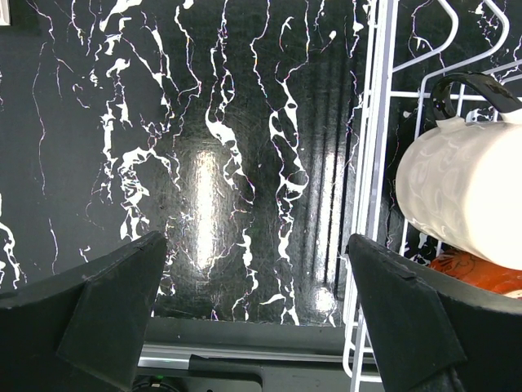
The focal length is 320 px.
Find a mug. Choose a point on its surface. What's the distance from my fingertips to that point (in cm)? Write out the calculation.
Where the fingertips would meet: at (258, 240), depth ≈ 14.9 cm
Mug: at (459, 188), depth ≈ 17.0 cm
Ahead = object depth - fingertip depth = 17.0 - 14.9 = 2.1 cm
Right of the fingertips ≈ 10.9 cm
Down from the fingertips ≈ -2.5 cm
Distance = √(ahead² + right² + down²) = √(2.1² + 10.9² + (-2.5)²) = 11.4 cm
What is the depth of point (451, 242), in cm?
19.3
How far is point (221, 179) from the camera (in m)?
0.280
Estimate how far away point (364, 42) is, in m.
0.260
